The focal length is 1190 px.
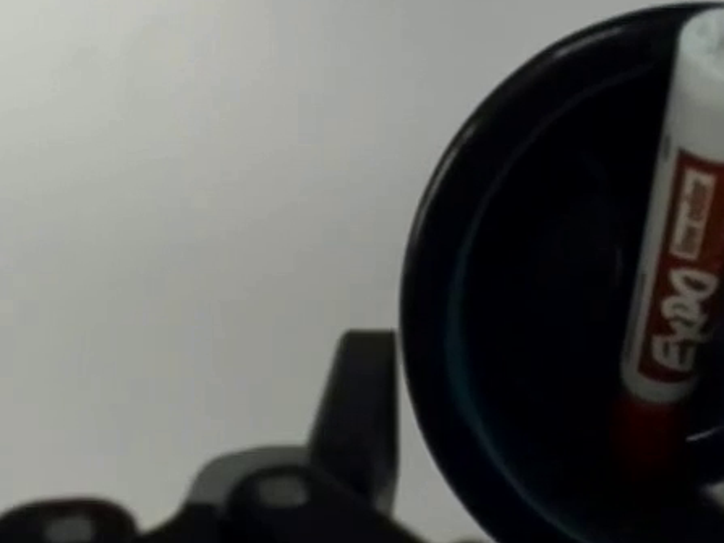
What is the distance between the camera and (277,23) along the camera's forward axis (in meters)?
0.292

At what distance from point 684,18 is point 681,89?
0.028 m

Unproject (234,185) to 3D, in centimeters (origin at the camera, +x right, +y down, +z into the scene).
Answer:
(-3.1, -2.1, 29.5)

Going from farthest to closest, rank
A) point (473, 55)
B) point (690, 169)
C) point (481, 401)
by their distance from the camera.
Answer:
point (473, 55) → point (481, 401) → point (690, 169)

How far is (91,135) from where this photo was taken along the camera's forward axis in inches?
11.78

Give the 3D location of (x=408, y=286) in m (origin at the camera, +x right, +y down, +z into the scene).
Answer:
(0.008, 0.002, 0.197)

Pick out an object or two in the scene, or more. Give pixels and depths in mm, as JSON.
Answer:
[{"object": "slim red-and-white plastic marker", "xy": [694, 245], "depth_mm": 183}]

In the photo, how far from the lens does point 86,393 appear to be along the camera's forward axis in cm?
30.3

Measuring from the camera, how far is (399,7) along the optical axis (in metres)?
0.288

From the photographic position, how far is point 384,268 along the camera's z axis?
292 mm

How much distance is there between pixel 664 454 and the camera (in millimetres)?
227

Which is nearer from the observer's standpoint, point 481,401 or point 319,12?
point 481,401

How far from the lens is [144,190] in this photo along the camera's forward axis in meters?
0.298

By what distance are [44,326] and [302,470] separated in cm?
19.6

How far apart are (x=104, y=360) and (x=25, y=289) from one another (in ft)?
0.086

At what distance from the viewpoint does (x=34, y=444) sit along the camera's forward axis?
305mm

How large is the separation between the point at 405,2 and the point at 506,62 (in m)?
0.028
